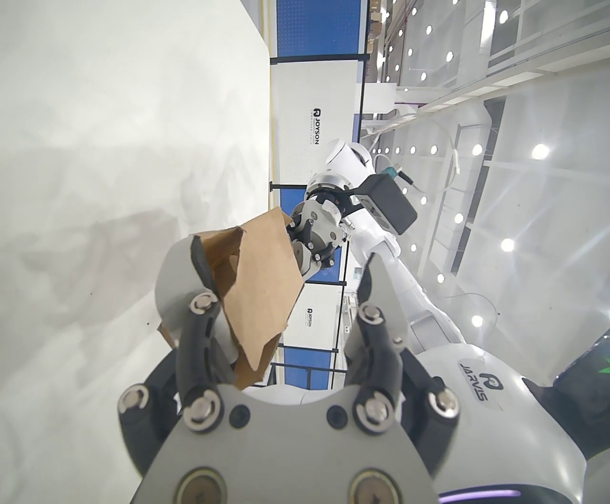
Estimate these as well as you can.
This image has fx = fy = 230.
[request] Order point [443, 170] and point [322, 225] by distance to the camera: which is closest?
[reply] point [322, 225]
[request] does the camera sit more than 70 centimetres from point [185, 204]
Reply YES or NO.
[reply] NO
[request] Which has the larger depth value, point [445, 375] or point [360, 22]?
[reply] point [360, 22]
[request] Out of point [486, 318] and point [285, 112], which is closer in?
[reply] point [285, 112]
